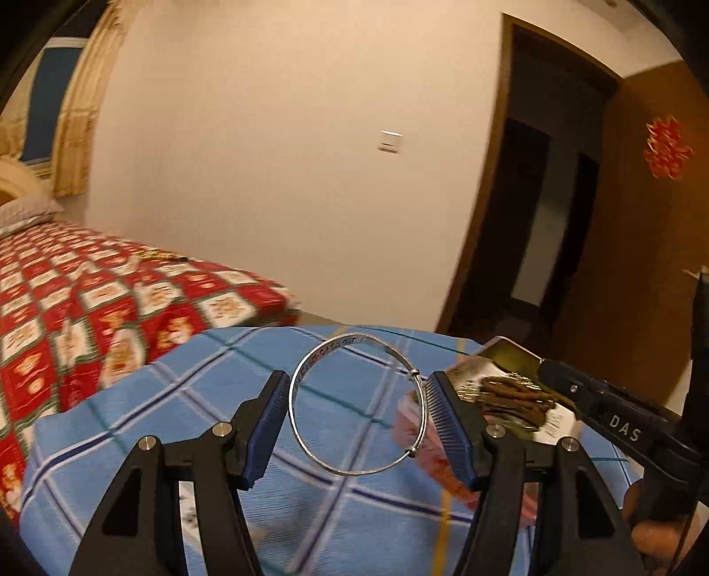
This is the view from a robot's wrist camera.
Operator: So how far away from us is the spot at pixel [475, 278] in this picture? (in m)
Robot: From the lens, the spot at pixel [475, 278] is about 2.793 metres away.
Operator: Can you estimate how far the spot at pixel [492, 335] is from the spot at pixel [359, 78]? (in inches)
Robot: distance from the spot at pixel [359, 78] to the spot at pixel [492, 335] is roughly 79.8 inches
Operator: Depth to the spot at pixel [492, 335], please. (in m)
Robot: The estimated depth of the spot at pixel [492, 335] from the camera is 2.035 metres.
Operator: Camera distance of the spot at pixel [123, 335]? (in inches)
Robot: The depth of the spot at pixel [123, 335] is 8.9 inches.
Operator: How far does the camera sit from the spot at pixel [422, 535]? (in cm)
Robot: The z-distance from the camera to the spot at pixel [422, 535] is 13.2 centimetres.
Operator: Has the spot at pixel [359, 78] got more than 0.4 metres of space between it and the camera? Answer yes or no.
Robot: yes
